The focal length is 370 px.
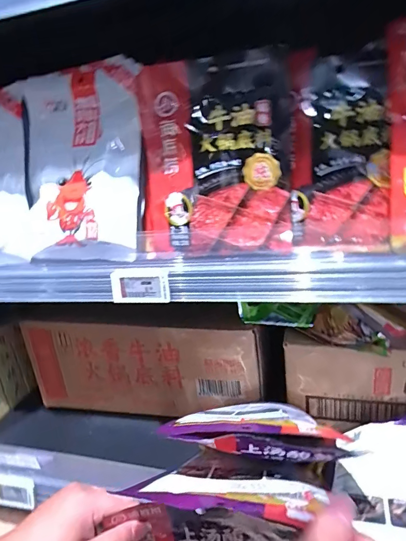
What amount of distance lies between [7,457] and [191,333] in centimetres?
33.8

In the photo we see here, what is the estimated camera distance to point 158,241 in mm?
429

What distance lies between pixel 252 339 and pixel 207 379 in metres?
0.105

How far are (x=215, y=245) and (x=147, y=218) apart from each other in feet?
0.316

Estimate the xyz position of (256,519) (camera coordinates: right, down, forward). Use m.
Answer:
(0.050, 0.236, 0.347)

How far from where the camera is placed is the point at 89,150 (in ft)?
1.512

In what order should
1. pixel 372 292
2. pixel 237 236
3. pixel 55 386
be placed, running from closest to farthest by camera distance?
pixel 372 292, pixel 237 236, pixel 55 386

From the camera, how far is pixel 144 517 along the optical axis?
13.92 inches

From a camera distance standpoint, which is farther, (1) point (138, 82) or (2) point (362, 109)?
(1) point (138, 82)

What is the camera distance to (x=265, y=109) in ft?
1.224

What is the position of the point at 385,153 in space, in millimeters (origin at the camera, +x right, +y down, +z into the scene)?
(185, -118, 370)

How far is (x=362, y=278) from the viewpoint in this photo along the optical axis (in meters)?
0.369

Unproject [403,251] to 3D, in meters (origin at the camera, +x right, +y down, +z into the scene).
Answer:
(0.198, -0.019, 0.360)

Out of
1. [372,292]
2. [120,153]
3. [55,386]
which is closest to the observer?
[372,292]

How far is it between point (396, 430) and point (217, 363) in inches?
9.75

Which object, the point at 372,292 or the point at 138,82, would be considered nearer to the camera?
the point at 372,292

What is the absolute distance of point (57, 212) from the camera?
45.5cm

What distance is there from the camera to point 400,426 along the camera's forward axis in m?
0.469

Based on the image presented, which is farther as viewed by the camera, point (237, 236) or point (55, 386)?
point (55, 386)

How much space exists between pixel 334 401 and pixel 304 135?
14.34 inches

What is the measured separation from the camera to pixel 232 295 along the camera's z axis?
1.324ft

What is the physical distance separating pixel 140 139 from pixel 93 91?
92mm

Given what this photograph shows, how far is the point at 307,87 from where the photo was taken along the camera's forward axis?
0.397 m
